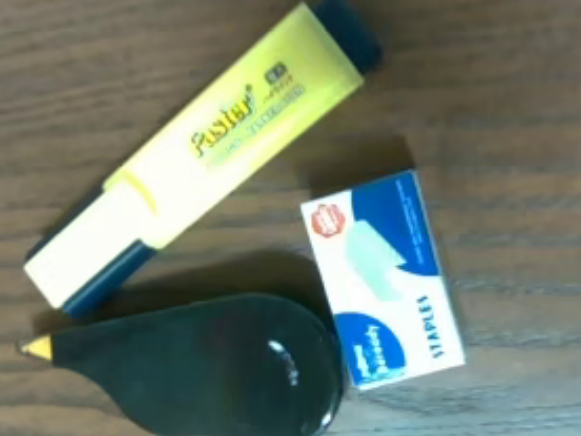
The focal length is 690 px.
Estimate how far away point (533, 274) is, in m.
0.186
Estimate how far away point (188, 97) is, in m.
0.196
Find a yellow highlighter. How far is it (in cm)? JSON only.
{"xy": [297, 72], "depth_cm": 17.5}
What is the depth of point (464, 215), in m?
0.187
